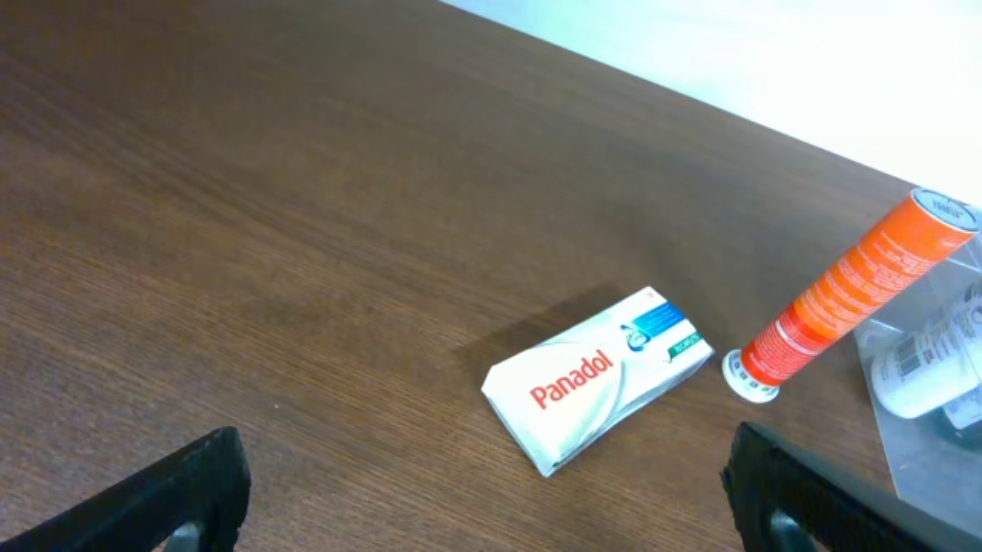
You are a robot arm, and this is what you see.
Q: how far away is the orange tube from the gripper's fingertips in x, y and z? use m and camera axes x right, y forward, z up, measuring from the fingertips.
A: (0.176, 0.102, 0.055)
